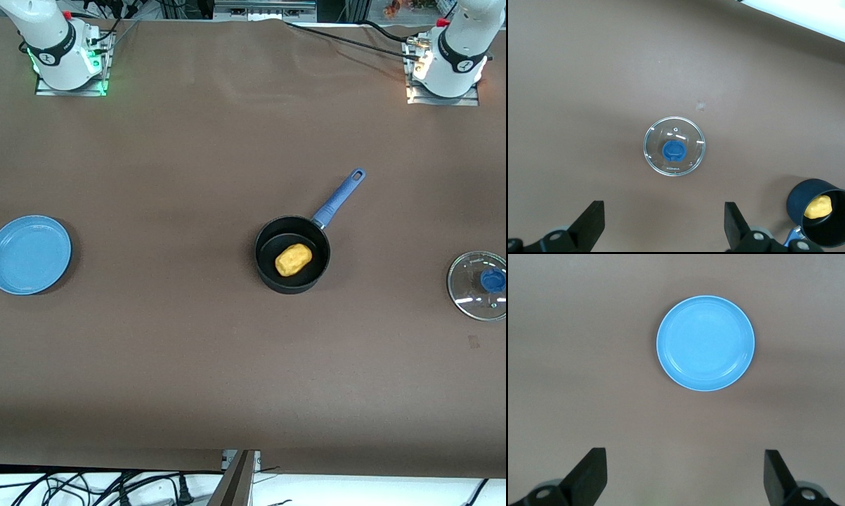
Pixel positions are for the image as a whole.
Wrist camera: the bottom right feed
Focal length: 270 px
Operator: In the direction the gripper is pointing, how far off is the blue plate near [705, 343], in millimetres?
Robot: 399 millimetres
